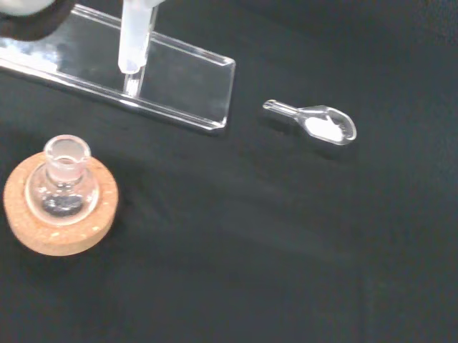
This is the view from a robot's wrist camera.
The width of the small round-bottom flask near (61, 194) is 48 mm.
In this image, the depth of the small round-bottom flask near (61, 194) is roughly 307 mm.
